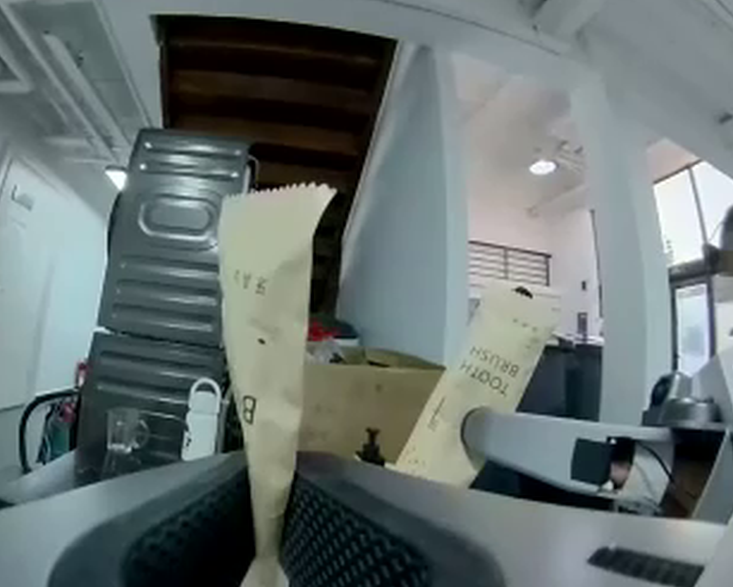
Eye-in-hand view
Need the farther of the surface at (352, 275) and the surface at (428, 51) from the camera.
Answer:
The surface at (352, 275).
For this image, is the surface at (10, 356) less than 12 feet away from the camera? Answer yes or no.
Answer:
Yes.
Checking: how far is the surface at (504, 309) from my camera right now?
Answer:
Approx. 0.7 feet.
